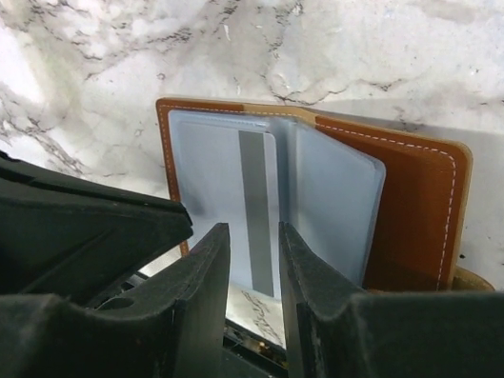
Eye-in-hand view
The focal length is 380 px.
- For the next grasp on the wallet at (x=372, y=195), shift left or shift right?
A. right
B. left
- A
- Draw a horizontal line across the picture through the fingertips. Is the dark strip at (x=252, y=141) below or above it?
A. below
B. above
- B
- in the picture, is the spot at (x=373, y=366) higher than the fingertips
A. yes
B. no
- B
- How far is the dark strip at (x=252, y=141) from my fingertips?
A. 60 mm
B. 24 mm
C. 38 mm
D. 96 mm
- C
